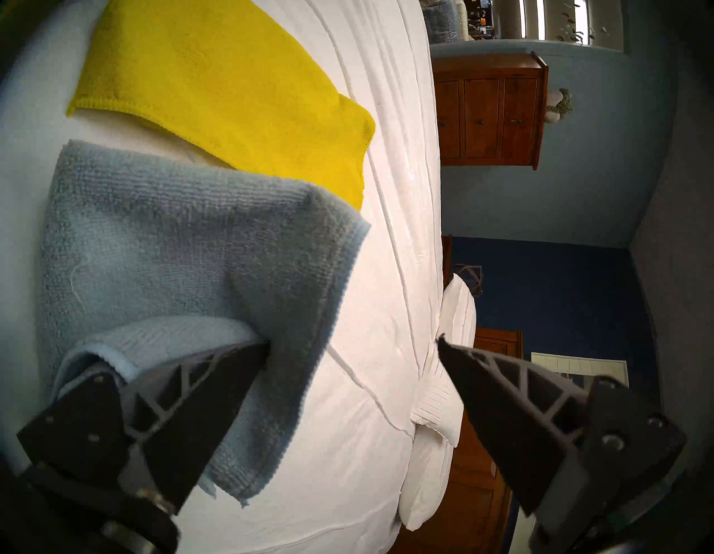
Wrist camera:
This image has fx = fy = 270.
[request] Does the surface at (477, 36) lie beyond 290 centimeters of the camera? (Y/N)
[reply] Y
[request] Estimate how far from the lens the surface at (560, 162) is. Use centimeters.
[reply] about 182.2 centimeters
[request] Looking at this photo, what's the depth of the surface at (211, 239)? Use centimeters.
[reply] about 10.3 centimeters
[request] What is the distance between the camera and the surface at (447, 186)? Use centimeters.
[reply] about 231.7 centimeters
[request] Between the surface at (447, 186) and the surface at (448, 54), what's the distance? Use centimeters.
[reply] about 101.6 centimeters
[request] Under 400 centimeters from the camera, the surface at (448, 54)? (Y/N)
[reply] Y
